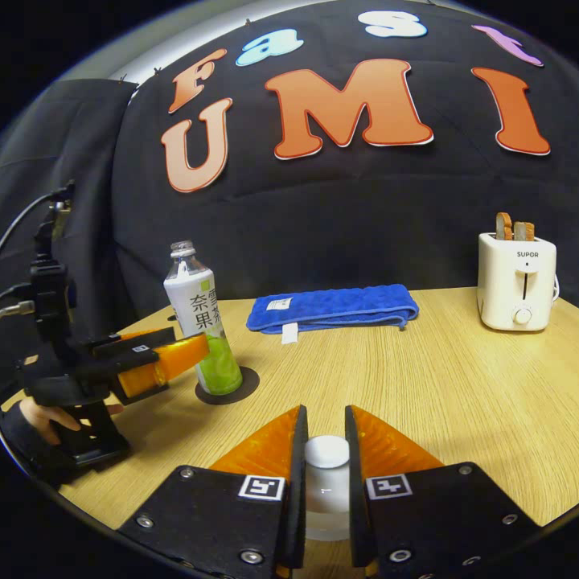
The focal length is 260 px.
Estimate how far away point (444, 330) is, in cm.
44.6
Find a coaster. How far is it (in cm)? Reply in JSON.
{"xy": [250, 379], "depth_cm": 36.0}
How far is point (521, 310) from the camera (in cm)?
34.2
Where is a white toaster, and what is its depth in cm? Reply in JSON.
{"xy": [518, 288], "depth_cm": 34.3}
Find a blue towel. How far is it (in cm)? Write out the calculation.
Pixel: (361, 306)
Edge pixels: (251, 312), (416, 305)
Span in the image = √((416 - 251)² + (312 - 305)²) = 165 px
Physical span ≈ 39.0 cm
Distance = focal length × physical span / span in the image = 260 × 39.0 / 165 = 61.5 cm
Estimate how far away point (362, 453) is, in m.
0.093
